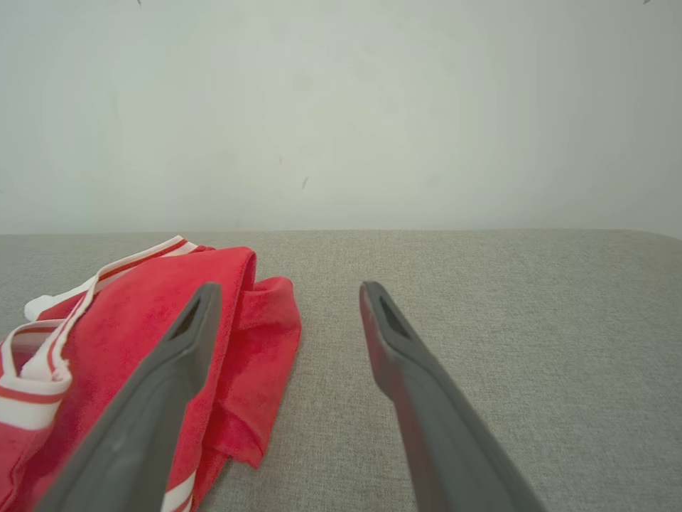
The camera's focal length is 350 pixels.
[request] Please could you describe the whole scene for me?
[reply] A rumpled red cloth with white and red striped edging lies on a grey, fabric-like surface. Two dark gripper fingers reach in from the bottom of the view, and a plain pale wall with a few faint marks stands behind.
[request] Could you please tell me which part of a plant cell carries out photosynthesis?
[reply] Photosynthesis takes place in the chloroplasts.
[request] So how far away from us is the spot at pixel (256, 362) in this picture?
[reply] The spot at pixel (256, 362) lies at roughly 19 cm from the camera.
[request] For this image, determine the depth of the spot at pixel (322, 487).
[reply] In camera coordinates, the spot at pixel (322, 487) has a depth of 16 cm.
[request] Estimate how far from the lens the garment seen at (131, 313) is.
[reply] The camera is separated from the garment seen at (131, 313) by 15 cm.
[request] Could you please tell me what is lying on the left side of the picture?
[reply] It is a crumpled piece of red fabric with white and red striped trim, which looks like a garment.
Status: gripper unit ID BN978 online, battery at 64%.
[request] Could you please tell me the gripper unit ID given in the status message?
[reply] The gripper unit ID is BN978.
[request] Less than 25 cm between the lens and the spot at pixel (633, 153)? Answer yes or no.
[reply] No.
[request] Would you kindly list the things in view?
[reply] Red striped-trim cloth, two gripper fingers, grey surface, pale wall
